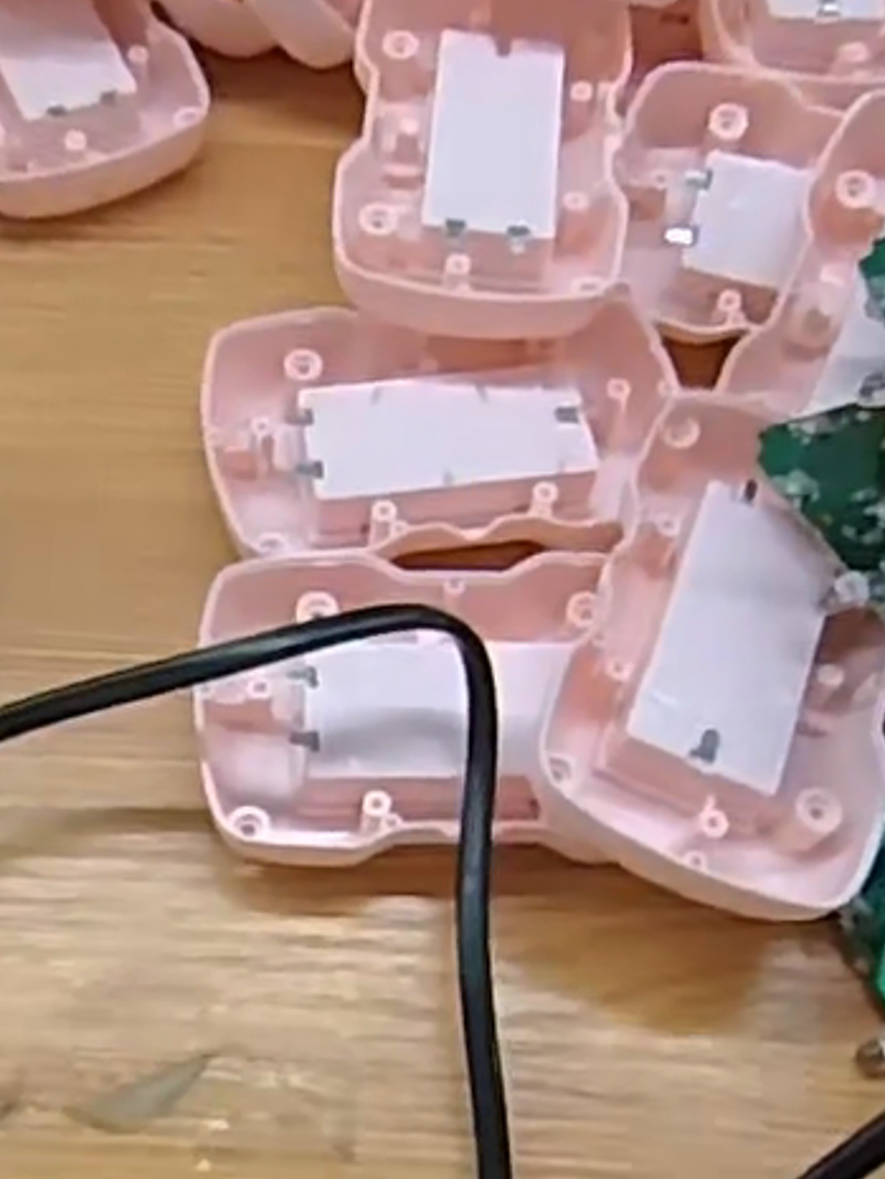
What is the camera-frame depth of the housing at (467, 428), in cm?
30.2
